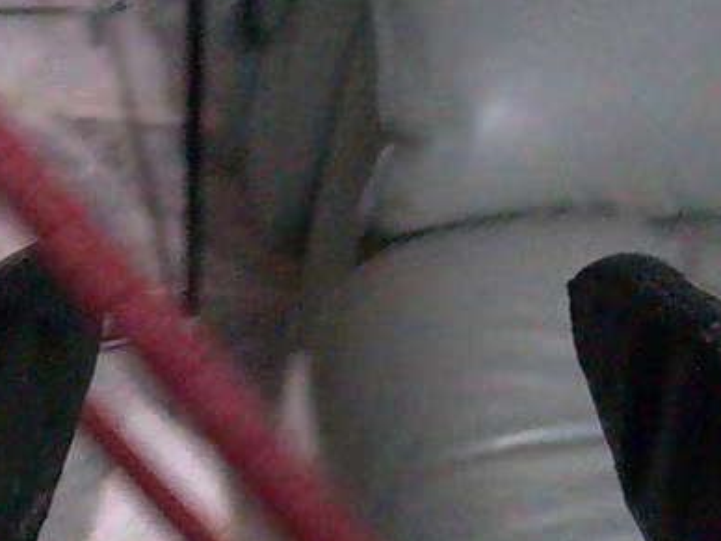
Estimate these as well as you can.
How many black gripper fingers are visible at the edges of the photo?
Two fingers
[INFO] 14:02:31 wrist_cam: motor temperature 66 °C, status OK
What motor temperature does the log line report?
66 °C
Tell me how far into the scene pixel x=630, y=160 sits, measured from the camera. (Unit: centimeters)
Approx. 52.0 centimetres.
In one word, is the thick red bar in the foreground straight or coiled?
Straight
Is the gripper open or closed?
The gripper is open.
